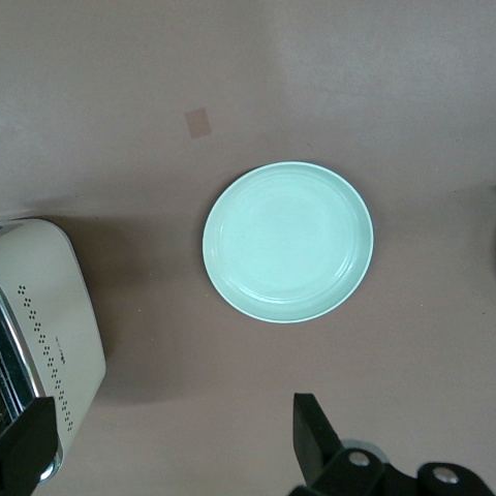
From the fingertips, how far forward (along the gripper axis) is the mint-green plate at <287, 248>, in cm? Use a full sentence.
Counting only the direction the gripper points, the mint-green plate at <287, 248> is ahead of the jaw tips by 33.1 centimetres.
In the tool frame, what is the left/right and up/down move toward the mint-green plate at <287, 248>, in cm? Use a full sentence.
To line the gripper up with the mint-green plate at <287, 248> in its own frame, it should move 11.4 centimetres to the right and 3.8 centimetres up.
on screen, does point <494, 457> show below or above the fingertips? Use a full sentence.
Point <494, 457> appears below the fingertips in the frame.
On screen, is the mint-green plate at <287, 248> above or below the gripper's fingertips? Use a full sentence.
In the shot, the mint-green plate at <287, 248> is above the gripper's fingertips.
